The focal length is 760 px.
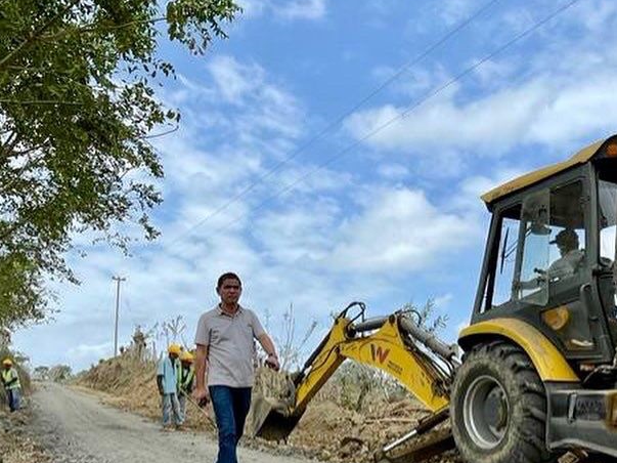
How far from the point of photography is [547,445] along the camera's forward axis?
5963 mm

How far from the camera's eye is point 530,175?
6810 mm

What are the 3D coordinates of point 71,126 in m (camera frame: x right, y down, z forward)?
(-2.65, -1.18, 8.71)

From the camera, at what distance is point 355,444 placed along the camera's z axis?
9800 millimetres

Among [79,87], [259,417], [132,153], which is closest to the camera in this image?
[79,87]

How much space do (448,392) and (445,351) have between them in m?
0.46

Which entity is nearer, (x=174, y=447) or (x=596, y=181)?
(x=596, y=181)

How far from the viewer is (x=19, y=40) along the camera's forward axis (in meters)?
7.11

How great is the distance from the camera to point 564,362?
20.2ft

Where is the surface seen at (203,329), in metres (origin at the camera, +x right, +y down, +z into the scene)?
(-0.84, 0.79, 6.17)

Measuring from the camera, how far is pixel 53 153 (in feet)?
37.5

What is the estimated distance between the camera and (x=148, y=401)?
25976 mm

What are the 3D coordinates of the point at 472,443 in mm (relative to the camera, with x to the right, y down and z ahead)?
(1476, 1902, 6750)

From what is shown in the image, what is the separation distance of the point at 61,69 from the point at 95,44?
1.34 feet

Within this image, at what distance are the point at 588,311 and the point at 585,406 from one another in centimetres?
76

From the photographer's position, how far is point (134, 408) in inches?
979

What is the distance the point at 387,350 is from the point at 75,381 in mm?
62505

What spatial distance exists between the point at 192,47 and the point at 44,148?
475 cm

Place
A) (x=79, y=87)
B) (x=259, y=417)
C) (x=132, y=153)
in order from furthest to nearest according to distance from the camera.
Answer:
1. (x=132, y=153)
2. (x=259, y=417)
3. (x=79, y=87)

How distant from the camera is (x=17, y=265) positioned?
1881cm

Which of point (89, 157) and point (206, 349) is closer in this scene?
point (206, 349)

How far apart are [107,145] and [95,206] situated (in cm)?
467
